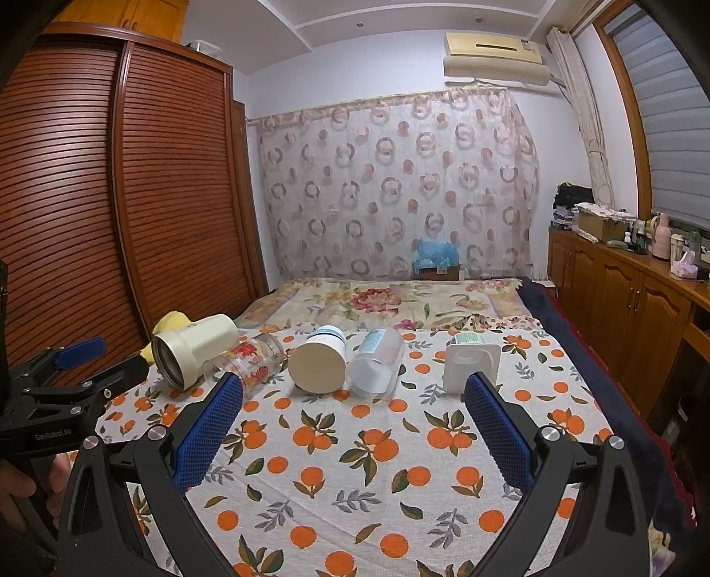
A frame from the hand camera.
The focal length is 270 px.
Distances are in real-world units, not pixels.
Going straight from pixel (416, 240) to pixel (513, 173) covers 98 cm.
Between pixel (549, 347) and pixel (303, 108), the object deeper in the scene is pixel (303, 108).
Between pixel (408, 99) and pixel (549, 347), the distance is 213 cm.
